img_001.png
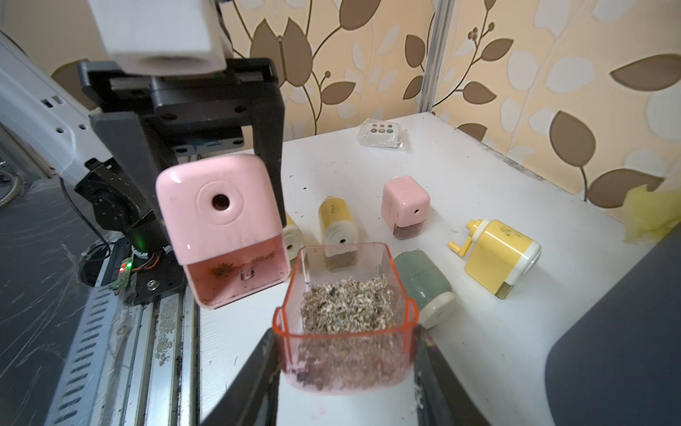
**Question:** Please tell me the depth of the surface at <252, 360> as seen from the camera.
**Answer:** approx. 0.076 m

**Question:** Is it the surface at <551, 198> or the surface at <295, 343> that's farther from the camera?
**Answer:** the surface at <551, 198>

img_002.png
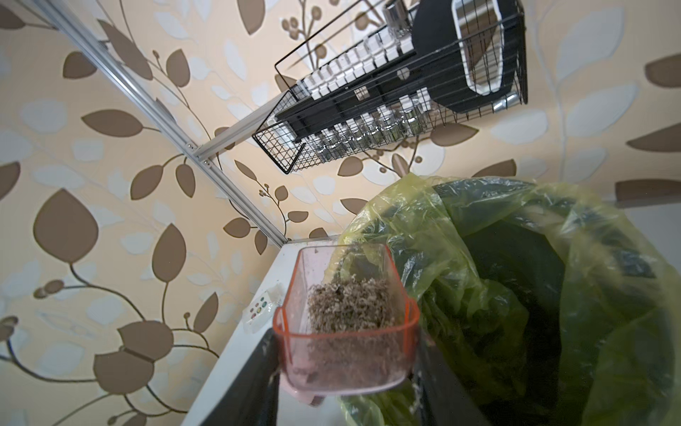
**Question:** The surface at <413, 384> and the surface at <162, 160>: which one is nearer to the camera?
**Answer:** the surface at <413, 384>

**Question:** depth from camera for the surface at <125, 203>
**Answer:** approx. 0.637 m

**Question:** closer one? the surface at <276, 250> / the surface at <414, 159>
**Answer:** the surface at <414, 159>

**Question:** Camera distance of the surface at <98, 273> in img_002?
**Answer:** approx. 0.575 m

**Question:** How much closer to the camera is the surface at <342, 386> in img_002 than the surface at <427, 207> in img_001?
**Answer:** 0.280 m

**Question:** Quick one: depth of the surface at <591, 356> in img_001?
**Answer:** approx. 0.189 m

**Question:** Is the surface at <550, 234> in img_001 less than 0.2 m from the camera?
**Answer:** nope

